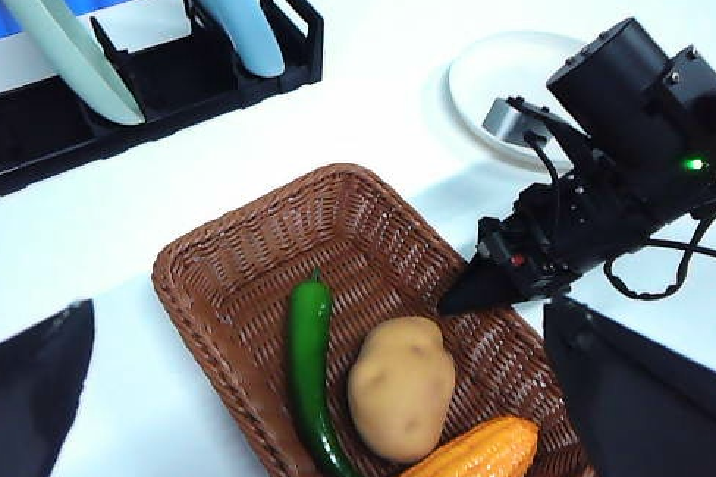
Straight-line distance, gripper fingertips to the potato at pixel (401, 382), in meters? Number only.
0.040
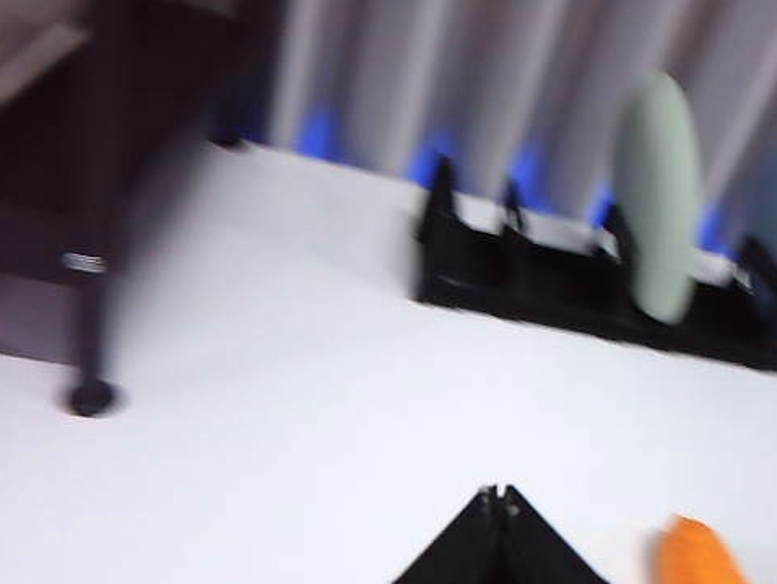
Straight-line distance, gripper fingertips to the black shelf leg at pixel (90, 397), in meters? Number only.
0.328
